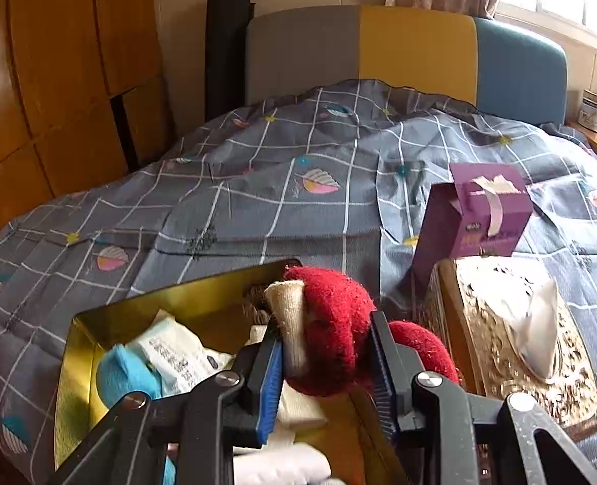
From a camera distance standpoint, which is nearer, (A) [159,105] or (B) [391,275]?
(B) [391,275]

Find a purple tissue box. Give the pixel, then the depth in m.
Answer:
(474, 217), 0.247 m

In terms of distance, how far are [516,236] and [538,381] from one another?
7.45 inches

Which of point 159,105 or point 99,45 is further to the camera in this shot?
point 159,105

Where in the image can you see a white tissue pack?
[171, 352]

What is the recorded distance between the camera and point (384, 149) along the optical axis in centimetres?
56.5

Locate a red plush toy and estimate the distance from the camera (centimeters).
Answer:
[334, 329], 9.6 centimeters

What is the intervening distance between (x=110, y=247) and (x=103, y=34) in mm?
895

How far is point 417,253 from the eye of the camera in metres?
0.34

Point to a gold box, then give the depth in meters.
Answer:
(80, 369), 0.257 meters

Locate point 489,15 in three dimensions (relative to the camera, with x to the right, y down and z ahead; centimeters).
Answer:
(63.8, -79.0, 71.3)

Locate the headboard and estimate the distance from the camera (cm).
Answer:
[410,54], 77.5 cm

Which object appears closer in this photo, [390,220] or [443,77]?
[390,220]

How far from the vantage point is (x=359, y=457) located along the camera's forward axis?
0.21 metres

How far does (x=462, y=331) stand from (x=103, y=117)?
118.3cm

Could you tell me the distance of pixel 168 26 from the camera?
1.05 m

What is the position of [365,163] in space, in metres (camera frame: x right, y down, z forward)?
(0.121, -0.144, 0.546)

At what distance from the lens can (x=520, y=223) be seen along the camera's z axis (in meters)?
0.26

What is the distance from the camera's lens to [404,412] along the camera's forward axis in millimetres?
63

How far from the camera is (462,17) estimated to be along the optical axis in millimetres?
699

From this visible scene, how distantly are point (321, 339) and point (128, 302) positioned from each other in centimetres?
27.8

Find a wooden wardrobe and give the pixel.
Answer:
(4, 110)

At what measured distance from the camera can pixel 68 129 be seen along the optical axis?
2.431ft
